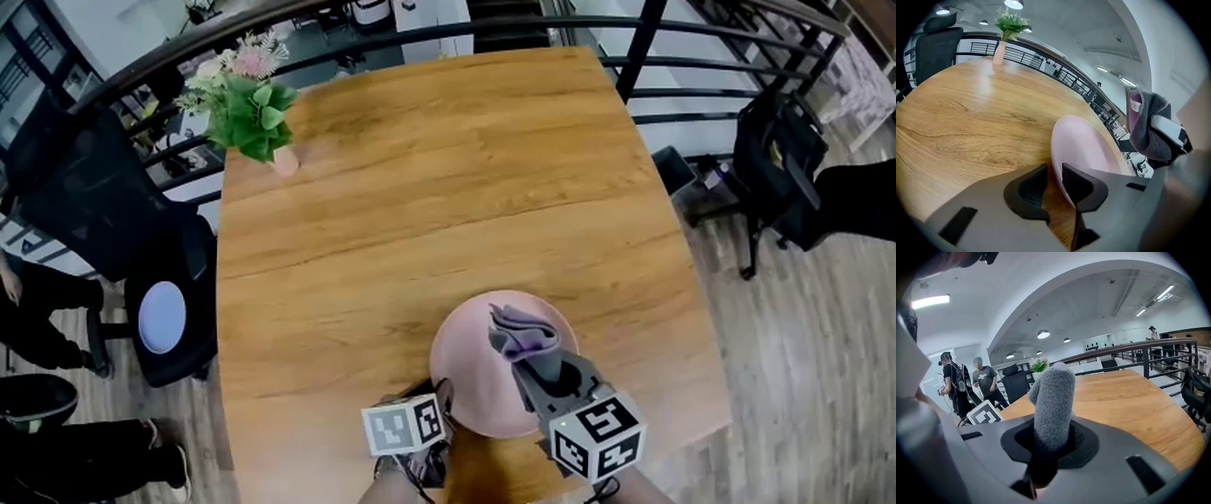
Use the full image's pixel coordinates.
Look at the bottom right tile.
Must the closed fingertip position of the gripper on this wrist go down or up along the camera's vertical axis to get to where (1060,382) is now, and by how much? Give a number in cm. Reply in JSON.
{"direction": "up", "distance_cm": 4.8}

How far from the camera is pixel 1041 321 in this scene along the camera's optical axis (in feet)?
10.059

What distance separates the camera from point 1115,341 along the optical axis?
4.016m

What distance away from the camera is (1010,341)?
12.530 feet

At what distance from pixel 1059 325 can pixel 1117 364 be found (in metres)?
4.206

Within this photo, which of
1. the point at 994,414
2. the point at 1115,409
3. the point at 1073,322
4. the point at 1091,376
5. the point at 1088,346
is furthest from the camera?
the point at 1088,346

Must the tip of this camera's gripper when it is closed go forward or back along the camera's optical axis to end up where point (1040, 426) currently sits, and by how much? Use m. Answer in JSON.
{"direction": "back", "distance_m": 0.043}

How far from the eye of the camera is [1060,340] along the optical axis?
17.046 feet

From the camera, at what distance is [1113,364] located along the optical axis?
3800 mm

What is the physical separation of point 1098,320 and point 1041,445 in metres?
5.538

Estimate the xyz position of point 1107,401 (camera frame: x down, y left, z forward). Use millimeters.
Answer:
(115, -249, 289)

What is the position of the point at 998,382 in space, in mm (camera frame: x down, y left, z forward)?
(217, 1935, 2257)

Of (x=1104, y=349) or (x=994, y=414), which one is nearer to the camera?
(x=994, y=414)

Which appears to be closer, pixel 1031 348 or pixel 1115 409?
pixel 1115 409

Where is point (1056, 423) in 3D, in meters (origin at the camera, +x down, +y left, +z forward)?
(0.043, -0.003, 0.062)

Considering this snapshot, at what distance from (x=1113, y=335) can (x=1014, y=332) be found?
6121 mm

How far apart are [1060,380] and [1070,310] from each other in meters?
4.061

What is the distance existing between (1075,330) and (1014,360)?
4558 millimetres

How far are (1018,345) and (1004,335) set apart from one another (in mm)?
1500

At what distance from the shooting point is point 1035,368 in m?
0.625

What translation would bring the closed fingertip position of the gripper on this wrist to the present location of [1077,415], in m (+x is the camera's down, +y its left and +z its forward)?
(0.107, -0.108, 0.178)

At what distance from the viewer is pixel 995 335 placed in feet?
4.884

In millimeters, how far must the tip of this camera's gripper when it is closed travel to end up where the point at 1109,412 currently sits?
271

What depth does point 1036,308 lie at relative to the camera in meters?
2.165

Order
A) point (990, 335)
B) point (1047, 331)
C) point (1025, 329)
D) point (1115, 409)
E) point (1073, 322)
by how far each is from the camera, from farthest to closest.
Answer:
point (1073, 322), point (1025, 329), point (1047, 331), point (990, 335), point (1115, 409)

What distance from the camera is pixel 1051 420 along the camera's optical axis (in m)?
0.062
